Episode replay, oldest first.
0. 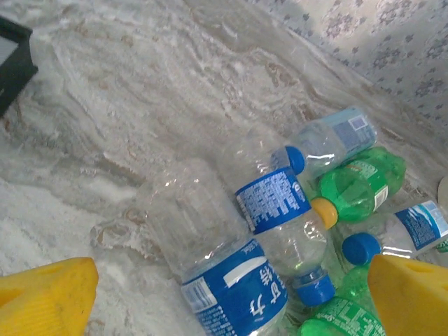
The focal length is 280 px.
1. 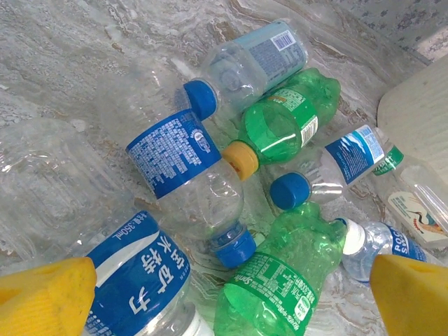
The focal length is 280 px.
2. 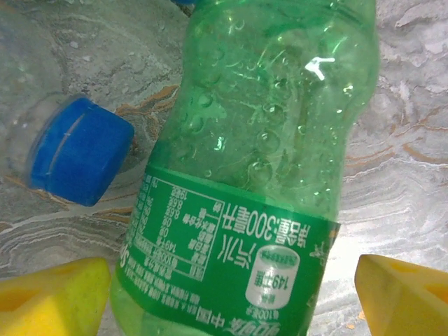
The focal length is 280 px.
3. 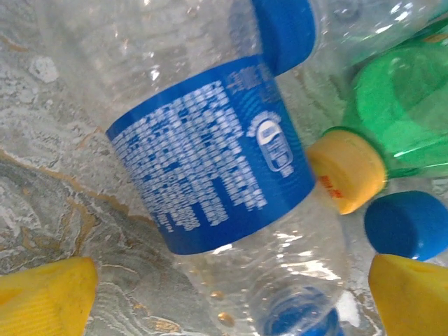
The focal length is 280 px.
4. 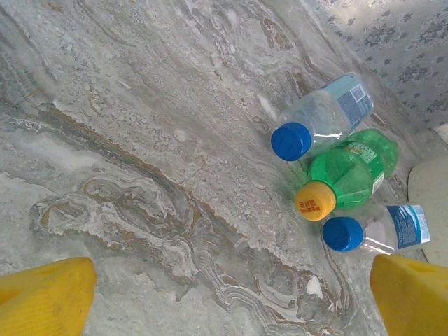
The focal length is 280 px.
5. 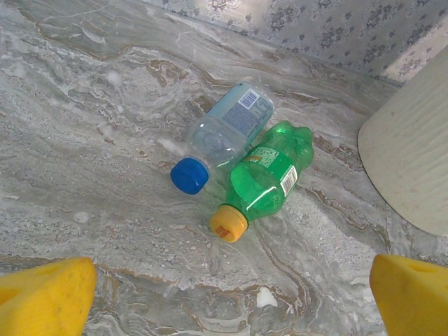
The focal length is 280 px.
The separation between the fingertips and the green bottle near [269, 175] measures 16.6 cm.
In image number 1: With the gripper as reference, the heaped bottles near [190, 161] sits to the left.
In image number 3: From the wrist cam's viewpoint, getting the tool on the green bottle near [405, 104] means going up.
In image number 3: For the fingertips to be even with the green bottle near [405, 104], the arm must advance 3.7 cm.
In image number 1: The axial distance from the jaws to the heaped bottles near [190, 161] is 9.1 cm.
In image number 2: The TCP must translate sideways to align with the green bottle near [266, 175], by 0.8 cm to the right.
